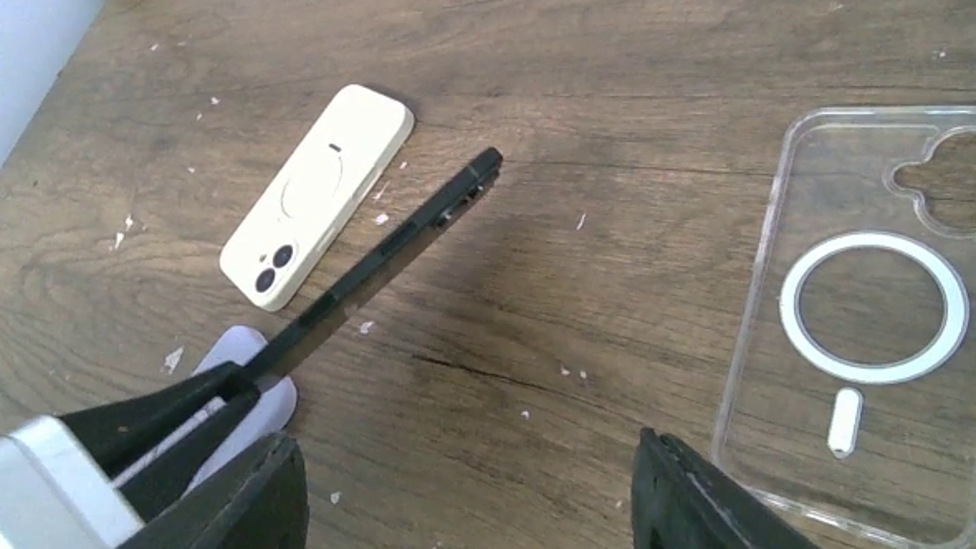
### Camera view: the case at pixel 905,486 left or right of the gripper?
right

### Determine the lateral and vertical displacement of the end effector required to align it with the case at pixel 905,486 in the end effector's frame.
13.6 cm to the right, 8.2 cm down

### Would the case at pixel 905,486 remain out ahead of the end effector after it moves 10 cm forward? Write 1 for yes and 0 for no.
0

